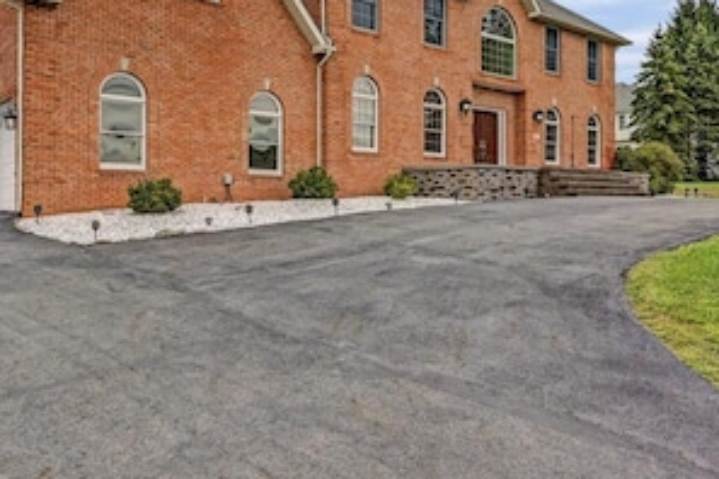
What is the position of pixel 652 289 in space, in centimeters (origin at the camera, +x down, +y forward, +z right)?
(52, 716, 321)

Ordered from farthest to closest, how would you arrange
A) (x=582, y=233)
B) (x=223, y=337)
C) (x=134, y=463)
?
1. (x=582, y=233)
2. (x=223, y=337)
3. (x=134, y=463)

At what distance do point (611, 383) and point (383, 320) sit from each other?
2132mm

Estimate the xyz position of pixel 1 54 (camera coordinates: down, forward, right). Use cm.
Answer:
(-394, 1426, -748)

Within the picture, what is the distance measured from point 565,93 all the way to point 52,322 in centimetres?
2111

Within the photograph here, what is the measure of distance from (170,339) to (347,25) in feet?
44.9

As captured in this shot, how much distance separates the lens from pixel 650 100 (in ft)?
115

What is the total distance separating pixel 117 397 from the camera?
4.47 meters

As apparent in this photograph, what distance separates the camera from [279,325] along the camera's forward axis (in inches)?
239

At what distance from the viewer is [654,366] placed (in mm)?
5099

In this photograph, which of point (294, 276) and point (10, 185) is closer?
point (294, 276)

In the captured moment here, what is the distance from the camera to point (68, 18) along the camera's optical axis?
43.6ft

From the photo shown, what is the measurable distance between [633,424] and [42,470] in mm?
3286

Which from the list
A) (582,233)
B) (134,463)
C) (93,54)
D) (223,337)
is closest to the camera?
(134,463)

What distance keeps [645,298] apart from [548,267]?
61.6 inches

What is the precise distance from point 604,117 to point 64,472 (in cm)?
2503

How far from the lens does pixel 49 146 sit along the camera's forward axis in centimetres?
1325

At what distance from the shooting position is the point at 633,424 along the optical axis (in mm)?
4109

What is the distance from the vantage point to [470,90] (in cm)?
2083

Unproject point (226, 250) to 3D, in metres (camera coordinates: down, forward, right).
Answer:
(0.12, 9.74, -1.87)

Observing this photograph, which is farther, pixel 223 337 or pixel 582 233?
pixel 582 233

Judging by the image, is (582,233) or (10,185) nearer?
(582,233)

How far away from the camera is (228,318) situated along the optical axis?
20.7 ft
